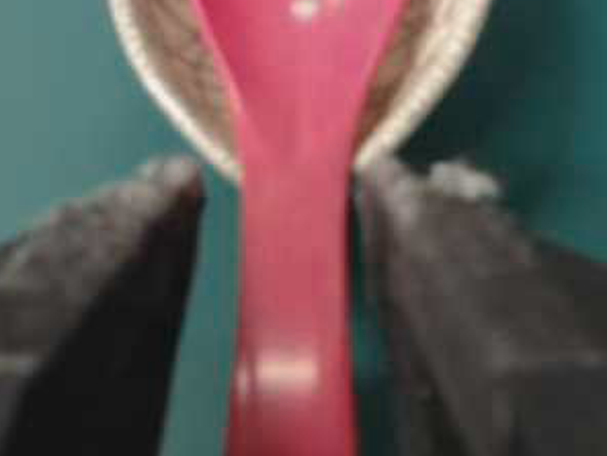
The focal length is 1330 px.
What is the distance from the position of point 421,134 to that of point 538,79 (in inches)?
0.90

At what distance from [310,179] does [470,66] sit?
0.172 ft

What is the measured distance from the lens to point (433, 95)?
0.633ft

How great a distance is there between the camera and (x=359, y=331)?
20.0 centimetres

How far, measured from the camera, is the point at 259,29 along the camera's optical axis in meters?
0.20

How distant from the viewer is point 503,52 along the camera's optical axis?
0.23 metres

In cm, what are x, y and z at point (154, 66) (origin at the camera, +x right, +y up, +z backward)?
(-2.2, 2.4, -19.9)

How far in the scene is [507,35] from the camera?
22.8 centimetres

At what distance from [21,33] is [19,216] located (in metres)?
0.04

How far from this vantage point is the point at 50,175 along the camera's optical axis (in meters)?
0.22

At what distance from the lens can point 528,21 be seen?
229 millimetres

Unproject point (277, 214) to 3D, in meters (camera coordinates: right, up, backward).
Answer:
(-0.003, 0.002, -0.182)

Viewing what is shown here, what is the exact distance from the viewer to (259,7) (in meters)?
0.21

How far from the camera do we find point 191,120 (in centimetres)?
19.3

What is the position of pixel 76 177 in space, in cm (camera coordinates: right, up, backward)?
(-3.7, 0.8, -21.5)
